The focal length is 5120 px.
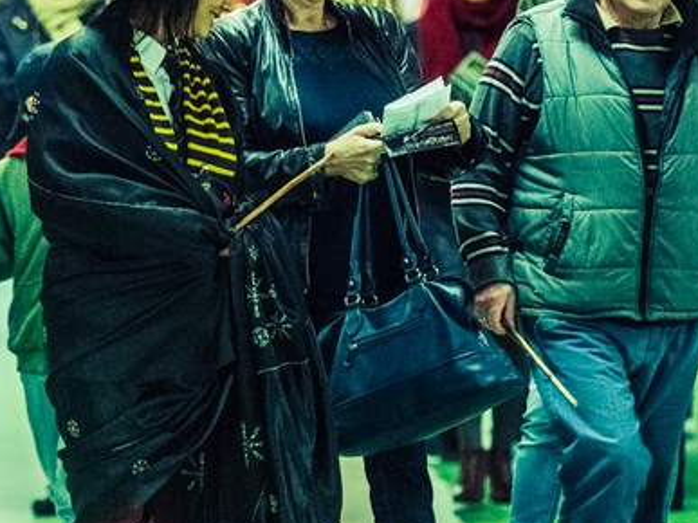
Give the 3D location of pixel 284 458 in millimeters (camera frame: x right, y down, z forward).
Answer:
(-132, 400, 10370)

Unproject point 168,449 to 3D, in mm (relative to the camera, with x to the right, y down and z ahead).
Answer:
(-365, 381, 10343)

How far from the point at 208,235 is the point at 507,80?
1.07m

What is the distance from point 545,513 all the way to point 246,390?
249 centimetres

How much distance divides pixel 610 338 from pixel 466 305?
52cm

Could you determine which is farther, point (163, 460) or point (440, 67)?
point (440, 67)

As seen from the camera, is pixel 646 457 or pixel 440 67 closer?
pixel 646 457

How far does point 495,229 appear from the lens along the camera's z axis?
11.1m

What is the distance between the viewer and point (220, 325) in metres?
10.4

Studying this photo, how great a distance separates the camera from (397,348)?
10.6m

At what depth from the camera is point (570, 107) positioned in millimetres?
10994

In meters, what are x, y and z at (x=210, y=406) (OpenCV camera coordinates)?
(-0.28, 0.30, 10.43)

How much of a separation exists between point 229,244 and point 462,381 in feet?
1.88

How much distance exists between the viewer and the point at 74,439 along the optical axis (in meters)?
10.4

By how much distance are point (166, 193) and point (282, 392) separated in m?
0.48

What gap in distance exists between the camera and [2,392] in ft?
72.8

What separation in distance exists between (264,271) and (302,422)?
0.32m

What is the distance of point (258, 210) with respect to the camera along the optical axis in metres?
10.5

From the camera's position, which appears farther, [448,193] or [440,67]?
[440,67]

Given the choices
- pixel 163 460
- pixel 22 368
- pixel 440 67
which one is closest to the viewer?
pixel 163 460

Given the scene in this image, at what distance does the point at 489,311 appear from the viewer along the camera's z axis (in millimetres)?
11117

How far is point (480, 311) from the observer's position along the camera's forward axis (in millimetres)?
11146

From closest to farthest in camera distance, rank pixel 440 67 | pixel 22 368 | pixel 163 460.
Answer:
pixel 163 460 → pixel 22 368 → pixel 440 67
